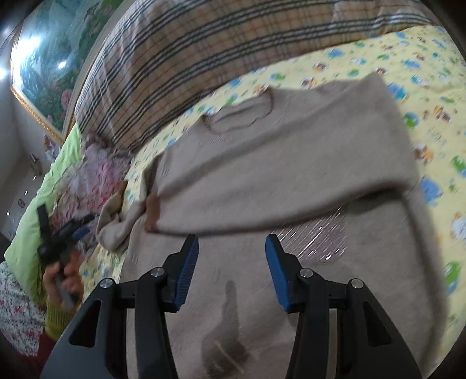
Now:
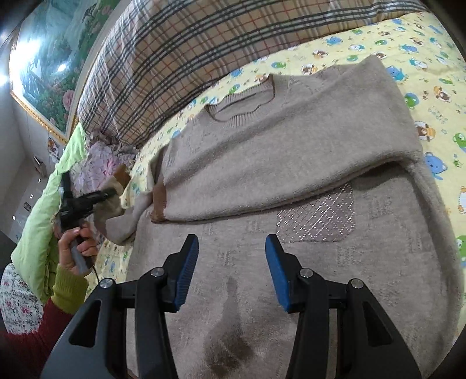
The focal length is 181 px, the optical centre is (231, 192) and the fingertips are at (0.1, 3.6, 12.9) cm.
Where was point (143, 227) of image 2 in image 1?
[136, 236]
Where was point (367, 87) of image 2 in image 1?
[366, 107]
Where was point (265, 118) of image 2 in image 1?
[261, 133]
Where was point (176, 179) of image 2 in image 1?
[170, 190]
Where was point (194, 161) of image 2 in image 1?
[188, 173]
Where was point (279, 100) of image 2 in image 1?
[276, 114]
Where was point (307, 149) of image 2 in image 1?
[302, 169]
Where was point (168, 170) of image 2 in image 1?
[162, 181]
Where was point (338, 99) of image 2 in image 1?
[336, 118]
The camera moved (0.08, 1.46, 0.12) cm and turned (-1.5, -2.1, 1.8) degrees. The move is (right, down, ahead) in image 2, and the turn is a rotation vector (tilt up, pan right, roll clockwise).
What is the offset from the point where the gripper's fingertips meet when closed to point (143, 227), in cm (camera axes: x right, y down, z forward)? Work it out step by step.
Same point in image 1: (136, 236)
Lens distortion: too large to triangulate
Depth by eye ≈ 30.9 cm
Right of the camera ≈ -16.6 cm
Down from the camera ≈ 6.6 cm
Offset = (right, down, depth) - fingertips = (-16.6, 6.6, 30.9) - (0.1, 3.6, 12.9) = (-16.7, 3.0, 18.0) cm
Would the fingertips close on that exact spot? no
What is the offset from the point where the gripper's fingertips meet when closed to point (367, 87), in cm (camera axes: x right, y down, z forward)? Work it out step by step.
Same point in image 1: (366, 107)
Lens distortion: too large to triangulate
Depth by eye ≈ 14.0 cm
Right of the camera ≈ 16.2 cm
Down from the camera ≈ -12.4 cm
Offset = (right, down, depth) - fingertips = (16.2, -12.4, 14.0) - (0.1, 3.6, 12.9) = (16.1, -16.0, 1.1) cm
Would the fingertips close on that exact spot? no
